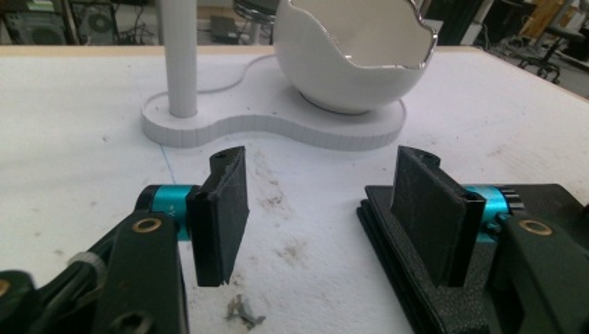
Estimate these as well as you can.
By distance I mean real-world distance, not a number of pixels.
distance pixel [247, 242] to pixel [521, 27]: 452.6 cm.
pixel [92, 96] camera distance: 24.1 cm.
camera range to pixel [350, 191]: 21.7 cm.
pixel [247, 242]-pixel [70, 110] closer to camera: Pixel [247, 242].
depth excess of pixel [521, 27] over pixel [142, 81]: 317.7 cm.
depth to pixel [82, 16]: 122.4 cm.
est. distance pixel [92, 96] to pixel [82, 16]: 133.3 cm.
